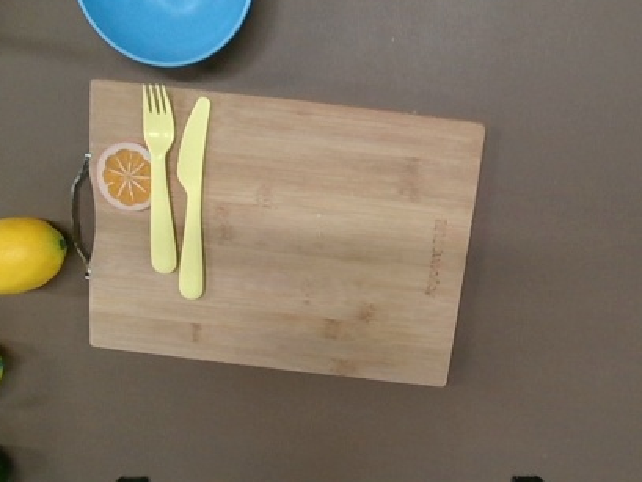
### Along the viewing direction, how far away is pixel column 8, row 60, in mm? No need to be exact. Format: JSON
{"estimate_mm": 537}

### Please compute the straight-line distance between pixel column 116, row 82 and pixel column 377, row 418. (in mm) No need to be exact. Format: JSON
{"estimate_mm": 377}

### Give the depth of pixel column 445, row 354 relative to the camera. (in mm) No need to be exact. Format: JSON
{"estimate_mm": 538}

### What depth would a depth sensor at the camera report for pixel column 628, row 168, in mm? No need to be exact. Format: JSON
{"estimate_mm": 503}

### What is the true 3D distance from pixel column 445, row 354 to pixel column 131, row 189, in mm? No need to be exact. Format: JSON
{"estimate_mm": 309}

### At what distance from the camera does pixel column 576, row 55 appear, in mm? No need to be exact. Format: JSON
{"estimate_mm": 489}

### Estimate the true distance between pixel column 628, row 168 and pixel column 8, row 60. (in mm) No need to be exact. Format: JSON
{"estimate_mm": 535}

